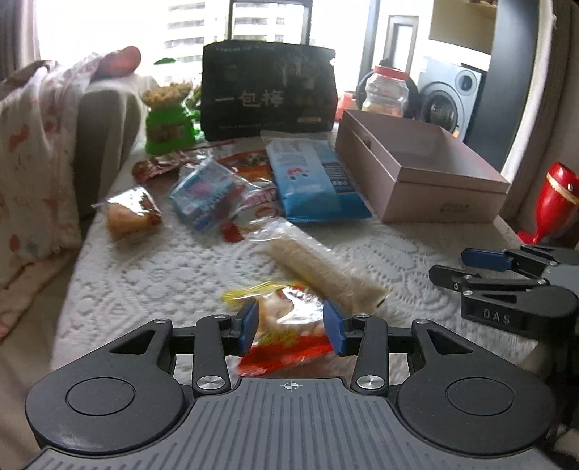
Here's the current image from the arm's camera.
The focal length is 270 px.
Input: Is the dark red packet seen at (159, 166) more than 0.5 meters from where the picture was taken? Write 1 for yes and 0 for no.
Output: 0
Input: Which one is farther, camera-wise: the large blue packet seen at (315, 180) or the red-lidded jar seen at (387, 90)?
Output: the red-lidded jar
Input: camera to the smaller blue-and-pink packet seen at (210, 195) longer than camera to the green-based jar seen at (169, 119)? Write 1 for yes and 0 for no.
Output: 0
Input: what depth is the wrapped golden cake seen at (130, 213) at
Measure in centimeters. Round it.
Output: 22 centimeters
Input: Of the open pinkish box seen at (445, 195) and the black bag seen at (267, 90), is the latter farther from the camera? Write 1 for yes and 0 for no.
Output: 1
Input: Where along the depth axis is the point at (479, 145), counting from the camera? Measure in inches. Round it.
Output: 52 inches
